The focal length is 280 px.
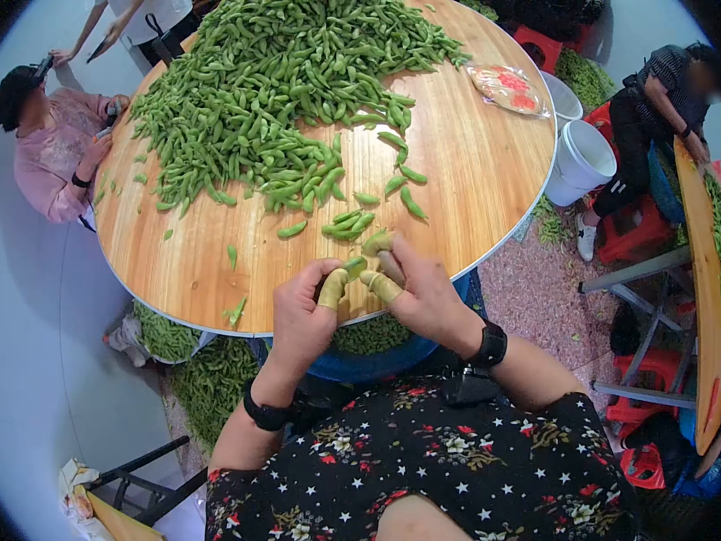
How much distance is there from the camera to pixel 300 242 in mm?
357

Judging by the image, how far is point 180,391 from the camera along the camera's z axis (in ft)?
3.38

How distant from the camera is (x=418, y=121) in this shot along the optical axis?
38.9cm

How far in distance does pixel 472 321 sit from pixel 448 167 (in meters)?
0.23

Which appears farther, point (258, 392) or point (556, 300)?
point (556, 300)

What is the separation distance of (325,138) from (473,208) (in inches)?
9.52

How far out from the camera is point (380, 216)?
357 millimetres

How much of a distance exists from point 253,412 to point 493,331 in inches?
10.72

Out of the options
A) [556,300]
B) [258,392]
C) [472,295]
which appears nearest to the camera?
[258,392]

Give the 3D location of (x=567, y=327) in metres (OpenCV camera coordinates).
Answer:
(0.956, 0.256, 0.991)

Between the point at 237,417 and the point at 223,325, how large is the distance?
12.6 centimetres

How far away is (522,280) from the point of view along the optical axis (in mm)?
1064

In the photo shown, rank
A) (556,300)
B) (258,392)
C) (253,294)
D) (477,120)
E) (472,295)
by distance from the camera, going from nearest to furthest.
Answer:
1. (258,392)
2. (253,294)
3. (477,120)
4. (472,295)
5. (556,300)

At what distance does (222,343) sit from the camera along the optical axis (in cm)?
93.2

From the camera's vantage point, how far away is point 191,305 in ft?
1.14

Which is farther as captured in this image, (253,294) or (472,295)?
(472,295)

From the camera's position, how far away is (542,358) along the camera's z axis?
0.26m

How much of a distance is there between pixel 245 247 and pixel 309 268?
14.2cm

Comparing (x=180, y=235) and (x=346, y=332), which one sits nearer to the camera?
(x=180, y=235)

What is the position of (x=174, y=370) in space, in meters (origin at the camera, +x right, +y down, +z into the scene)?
(-0.867, 0.464, 1.013)

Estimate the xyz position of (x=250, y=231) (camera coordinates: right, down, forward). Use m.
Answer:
(-0.154, -0.056, 0.364)

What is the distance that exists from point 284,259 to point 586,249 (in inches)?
52.84

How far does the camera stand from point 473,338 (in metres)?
0.25
